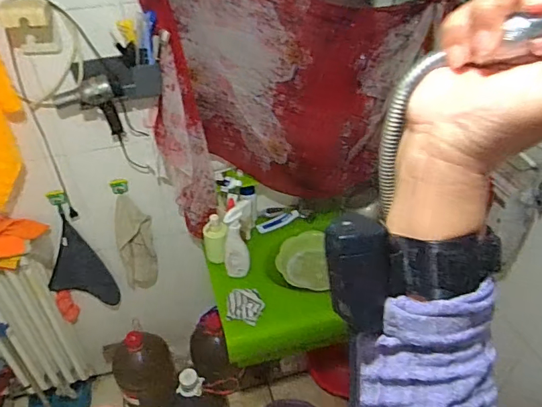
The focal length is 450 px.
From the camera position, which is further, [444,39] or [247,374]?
[247,374]

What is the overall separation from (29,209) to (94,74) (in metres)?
0.509

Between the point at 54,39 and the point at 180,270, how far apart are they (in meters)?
1.048

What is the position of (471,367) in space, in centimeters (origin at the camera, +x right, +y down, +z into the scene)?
(12.0, 9.8, 27.3)

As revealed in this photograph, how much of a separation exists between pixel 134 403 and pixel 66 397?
0.287 m

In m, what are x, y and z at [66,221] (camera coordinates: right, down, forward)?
(-0.679, 0.061, 1.470)

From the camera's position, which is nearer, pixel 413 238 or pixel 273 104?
pixel 413 238

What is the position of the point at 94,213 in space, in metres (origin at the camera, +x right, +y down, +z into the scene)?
(-0.588, 0.032, 1.481)

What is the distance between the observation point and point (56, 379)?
175.1 cm

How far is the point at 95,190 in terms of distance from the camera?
56.67 inches

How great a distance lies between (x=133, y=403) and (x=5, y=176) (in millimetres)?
1086

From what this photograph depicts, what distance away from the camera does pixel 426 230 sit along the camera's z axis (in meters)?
0.259

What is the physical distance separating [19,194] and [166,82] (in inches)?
23.51

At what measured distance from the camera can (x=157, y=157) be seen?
54.46 inches

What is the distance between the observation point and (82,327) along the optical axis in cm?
172.2

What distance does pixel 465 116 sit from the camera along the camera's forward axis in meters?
0.232

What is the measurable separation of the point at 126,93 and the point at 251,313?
0.725 metres

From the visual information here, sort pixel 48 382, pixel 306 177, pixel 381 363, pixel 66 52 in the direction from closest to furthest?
pixel 381 363 < pixel 66 52 < pixel 306 177 < pixel 48 382

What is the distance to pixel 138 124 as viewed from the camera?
1.329m

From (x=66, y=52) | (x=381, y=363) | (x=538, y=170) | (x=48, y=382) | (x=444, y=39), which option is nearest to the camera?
(x=444, y=39)

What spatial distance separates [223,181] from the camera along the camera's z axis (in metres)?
1.469

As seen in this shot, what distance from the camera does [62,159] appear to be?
1344 mm

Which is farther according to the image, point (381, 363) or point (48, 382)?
point (48, 382)
